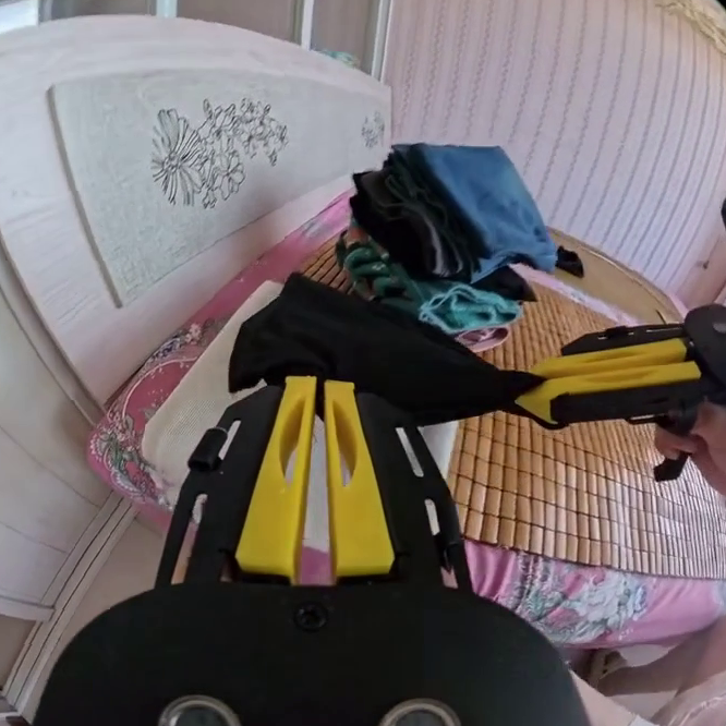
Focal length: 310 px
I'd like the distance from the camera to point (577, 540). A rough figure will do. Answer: 38 cm
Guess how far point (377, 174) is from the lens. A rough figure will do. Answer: 53 cm
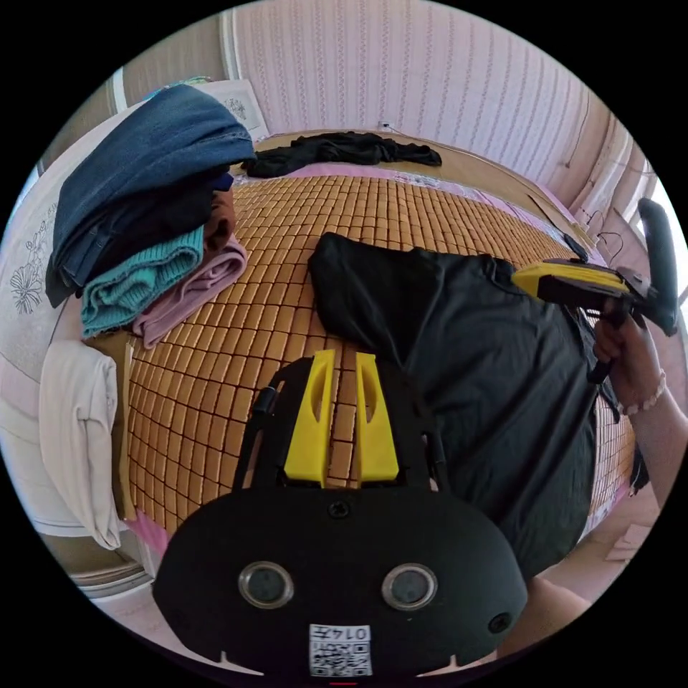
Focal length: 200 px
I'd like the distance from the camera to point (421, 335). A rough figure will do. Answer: 27 cm
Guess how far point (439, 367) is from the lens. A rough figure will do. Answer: 26 cm
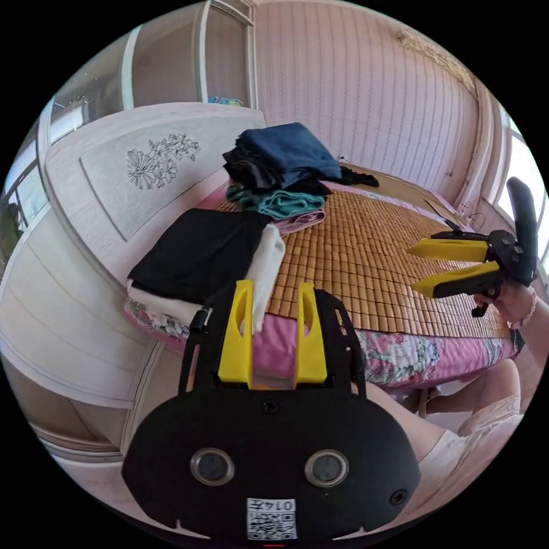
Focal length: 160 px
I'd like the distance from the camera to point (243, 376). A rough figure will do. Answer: 6 cm
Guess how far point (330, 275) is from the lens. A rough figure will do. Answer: 46 cm
